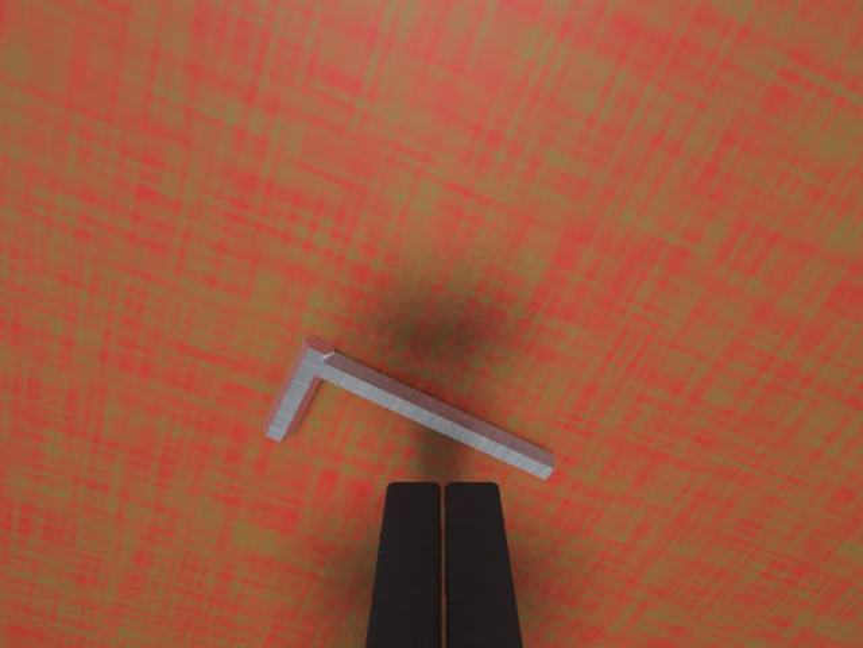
Q: The hex key on the left side of the tool?
A: Yes
Q: How far forward is the hex key, measured from the fingertips along where the gripper points? A rough figure will do. Tell me briefly.
A: 5 centimeters.
Q: Estimate the distance from the fingertips to the spot at pixel (310,390). A rough figure will do. Answer in a sentence.
A: I'd put it at 6 centimeters.
Q: Please report the distance between the fingertips and the spot at pixel (858,467). A rough figure will do. Answer in a sentence.
A: I estimate 15 centimeters.
